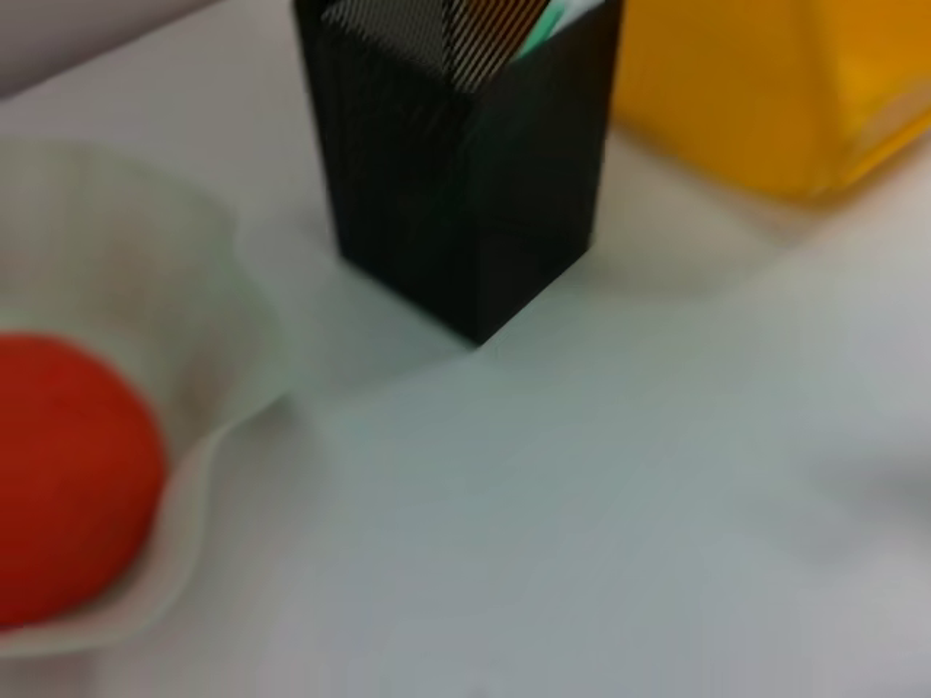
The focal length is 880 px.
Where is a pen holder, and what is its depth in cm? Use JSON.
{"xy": [458, 153], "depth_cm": 25.0}
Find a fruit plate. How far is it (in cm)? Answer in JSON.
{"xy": [205, 378], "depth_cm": 28.0}
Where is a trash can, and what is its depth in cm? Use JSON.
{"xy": [771, 80], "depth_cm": 31.4}
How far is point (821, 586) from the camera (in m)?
0.256
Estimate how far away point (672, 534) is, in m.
0.267
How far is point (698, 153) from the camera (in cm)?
36.6
